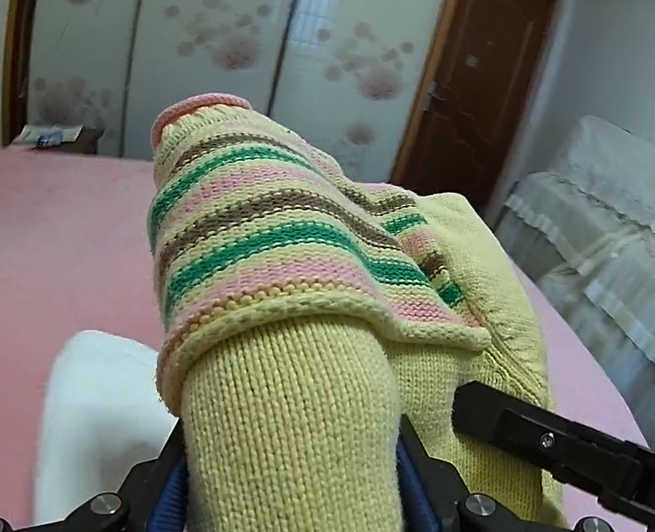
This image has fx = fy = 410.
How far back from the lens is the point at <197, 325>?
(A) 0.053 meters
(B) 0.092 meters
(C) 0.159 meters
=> (B) 0.092 meters
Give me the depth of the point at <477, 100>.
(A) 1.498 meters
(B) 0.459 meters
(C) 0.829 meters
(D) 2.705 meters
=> (D) 2.705 meters
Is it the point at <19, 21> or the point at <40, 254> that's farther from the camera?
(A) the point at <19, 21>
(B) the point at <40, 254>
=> (A) the point at <19, 21>
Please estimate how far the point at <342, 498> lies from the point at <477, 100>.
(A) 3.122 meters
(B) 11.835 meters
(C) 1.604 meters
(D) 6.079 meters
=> (A) 3.122 meters
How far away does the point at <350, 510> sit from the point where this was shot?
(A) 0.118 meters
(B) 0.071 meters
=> (B) 0.071 meters
